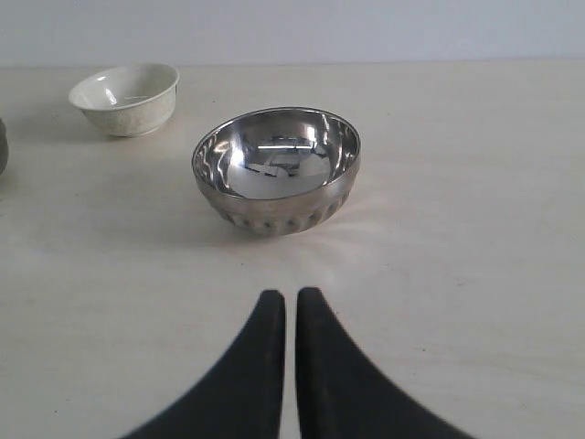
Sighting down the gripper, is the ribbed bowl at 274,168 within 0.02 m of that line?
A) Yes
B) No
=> B) No
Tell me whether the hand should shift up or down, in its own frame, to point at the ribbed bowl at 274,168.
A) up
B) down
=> B) down
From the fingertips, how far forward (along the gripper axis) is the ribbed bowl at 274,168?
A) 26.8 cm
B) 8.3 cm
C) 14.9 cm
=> A) 26.8 cm
